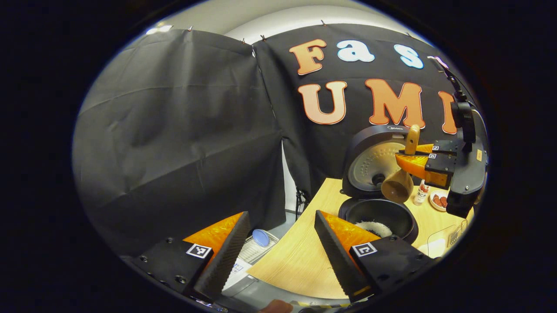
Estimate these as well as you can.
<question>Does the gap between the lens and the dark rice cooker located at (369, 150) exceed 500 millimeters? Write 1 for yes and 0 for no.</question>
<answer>0</answer>
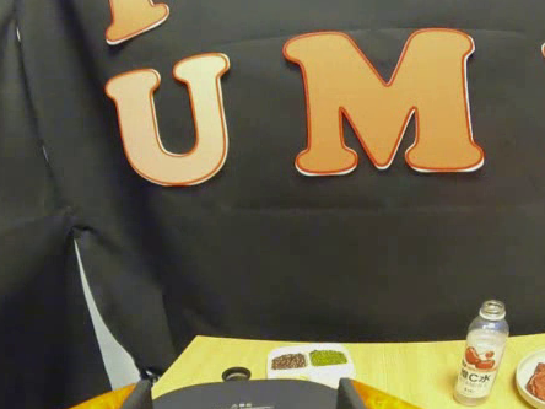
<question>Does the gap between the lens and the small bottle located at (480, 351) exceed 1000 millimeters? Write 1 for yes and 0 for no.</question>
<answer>0</answer>
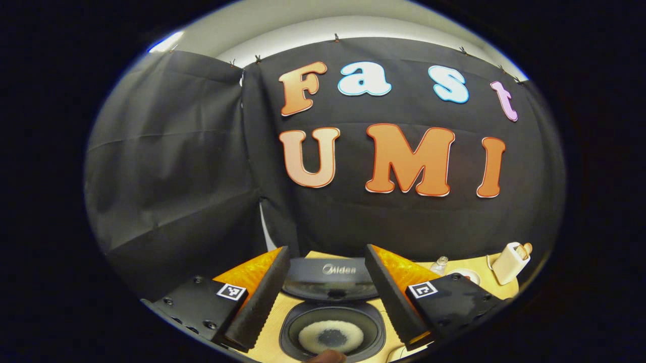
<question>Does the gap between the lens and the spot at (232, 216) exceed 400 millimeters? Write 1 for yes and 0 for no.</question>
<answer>1</answer>
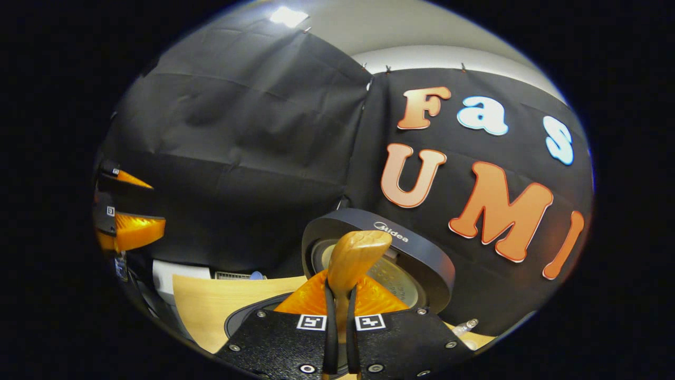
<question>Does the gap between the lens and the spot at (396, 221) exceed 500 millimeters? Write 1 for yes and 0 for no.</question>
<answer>1</answer>
